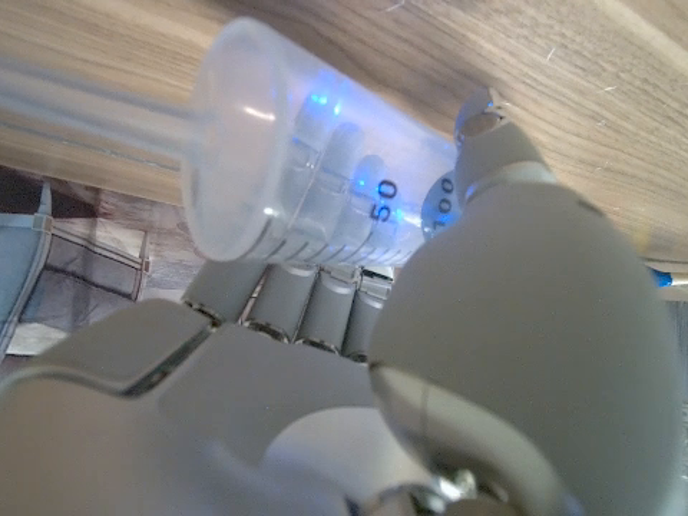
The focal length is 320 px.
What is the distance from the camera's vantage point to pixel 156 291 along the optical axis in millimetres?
609

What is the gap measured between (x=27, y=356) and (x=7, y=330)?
50 millimetres

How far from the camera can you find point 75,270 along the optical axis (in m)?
0.572

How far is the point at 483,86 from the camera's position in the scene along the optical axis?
166 millimetres

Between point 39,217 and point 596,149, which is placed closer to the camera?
point 596,149

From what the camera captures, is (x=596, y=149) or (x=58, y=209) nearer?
(x=596, y=149)

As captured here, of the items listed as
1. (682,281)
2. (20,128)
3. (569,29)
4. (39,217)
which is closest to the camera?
(569,29)

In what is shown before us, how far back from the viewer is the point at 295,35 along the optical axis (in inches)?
6.15

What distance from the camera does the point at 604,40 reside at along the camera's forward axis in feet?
0.432

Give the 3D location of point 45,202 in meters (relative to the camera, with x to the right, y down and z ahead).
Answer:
(-0.527, -0.089, 0.568)

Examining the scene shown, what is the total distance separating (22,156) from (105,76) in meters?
0.378

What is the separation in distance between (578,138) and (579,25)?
0.088 metres

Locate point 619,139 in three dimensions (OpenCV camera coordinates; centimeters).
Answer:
(16.3, -6.4, 19.2)

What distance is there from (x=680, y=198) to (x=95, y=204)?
2.574 ft

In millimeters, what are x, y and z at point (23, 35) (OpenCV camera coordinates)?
(-187, -120, 191)

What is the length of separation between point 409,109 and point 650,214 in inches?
10.04

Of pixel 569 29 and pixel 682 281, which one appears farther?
pixel 682 281

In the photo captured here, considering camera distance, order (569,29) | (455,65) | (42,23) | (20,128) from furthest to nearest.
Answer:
(20,128) → (42,23) → (455,65) → (569,29)

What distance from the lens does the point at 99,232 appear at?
58.3 centimetres

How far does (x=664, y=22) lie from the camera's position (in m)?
0.120

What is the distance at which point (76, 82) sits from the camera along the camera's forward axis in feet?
0.729

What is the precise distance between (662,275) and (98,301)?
0.875 metres

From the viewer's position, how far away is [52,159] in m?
0.445
